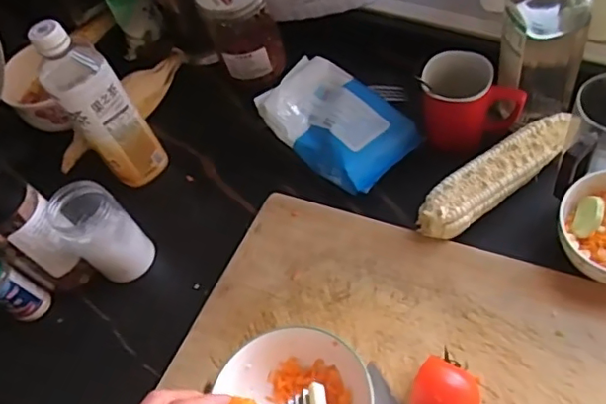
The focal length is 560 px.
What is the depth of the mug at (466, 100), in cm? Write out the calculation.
Edge pixels: (422, 99), (527, 99)
Actual span ~ 11.5 cm
Span in the image = 527 - 422 = 105 px
Depth = focal length * actual span / span in the image = 560 * 11.5 / 105 = 61.3 cm
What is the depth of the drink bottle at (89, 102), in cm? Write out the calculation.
Edge pixels: (36, 23), (155, 178)
Actual span ~ 20.9 cm
Span in the image = sqrt((155 - 36)**2 + (178 - 23)**2) = 195 px
Depth = focal length * actual span / span in the image = 560 * 20.9 / 195 = 60.0 cm
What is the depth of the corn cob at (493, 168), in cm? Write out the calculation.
Edge pixels: (418, 232), (571, 115)
Actual span ~ 20.5 cm
Span in the image = sqrt((571 - 418)**2 + (232 - 115)**2) = 193 px
Depth = focal length * actual span / span in the image = 560 * 20.5 / 193 = 59.5 cm
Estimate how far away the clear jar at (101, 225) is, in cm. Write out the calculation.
Edge pixels: (59, 189), (141, 276)
Actual span ~ 12.1 cm
Span in the image = sqrt((141 - 59)**2 + (276 - 189)**2) = 120 px
Depth = focal length * actual span / span in the image = 560 * 12.1 / 120 = 56.5 cm
